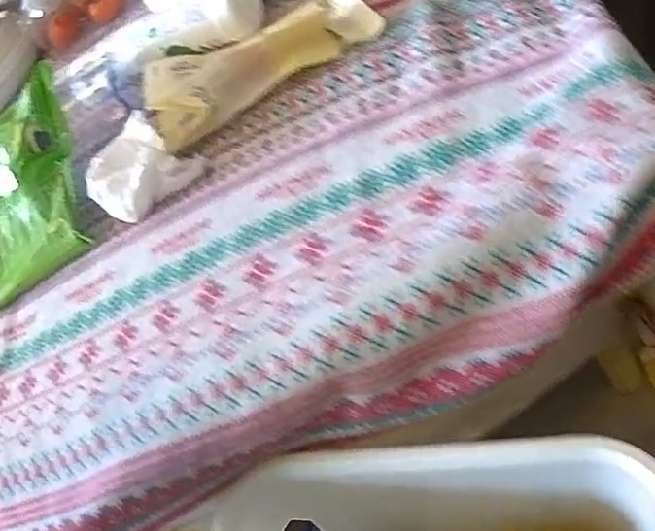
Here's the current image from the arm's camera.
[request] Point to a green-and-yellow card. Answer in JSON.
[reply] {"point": null}
